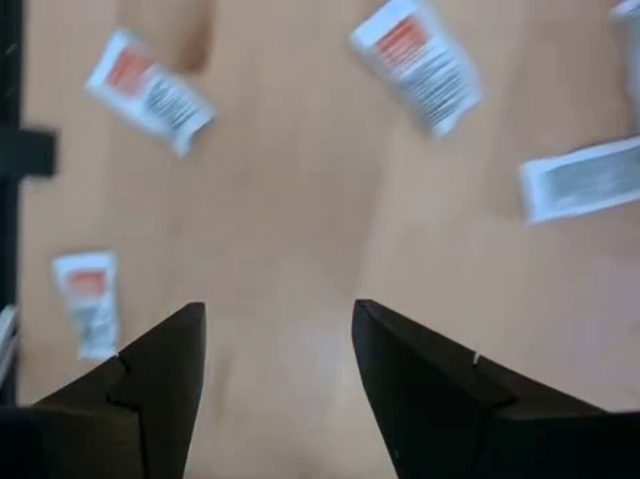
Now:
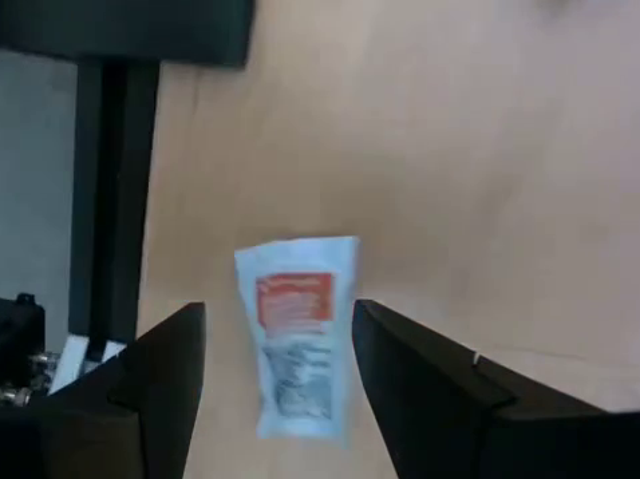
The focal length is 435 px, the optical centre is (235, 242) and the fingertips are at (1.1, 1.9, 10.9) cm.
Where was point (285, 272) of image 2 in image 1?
[81, 269]
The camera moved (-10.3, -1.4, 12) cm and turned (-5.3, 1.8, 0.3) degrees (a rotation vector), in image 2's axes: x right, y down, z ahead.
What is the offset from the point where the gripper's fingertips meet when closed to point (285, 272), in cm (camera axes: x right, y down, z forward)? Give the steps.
Same point in image 1: (81, 269)
Lens distortion: small
Without the rotation = (81, 269) rotated by (5.3, -1.8, -0.3) degrees = (66, 230)
Shift in x = 66 - 285 = -219 px
Pixels from centre = 66 - 235 = -169 px
Depth = (focal length × move right - pixels from centre × move ahead) / shift = (435 × (-10.3) - (-169) × 12) / (-219) = (-4480.5 - (-2028)) / (-219) = -2452.5 / (-219) = 11.2 cm
Right of the camera = (x - centre x) × depth / focal length = (285 - 235) × 11.2 / 435 = 1.3 cm
Down from the camera = (y - centre y) × depth / focal length = (272 - 242) × 11.2 / 435 = 0.8 cm
From the fingertips = (right, down, depth) - fingertips = (1.3, 0.8, 11.2) - (1.1, 1.9, 10.9) = (0.2, -1.1, 0.3) cm
Between the fingers? maybe
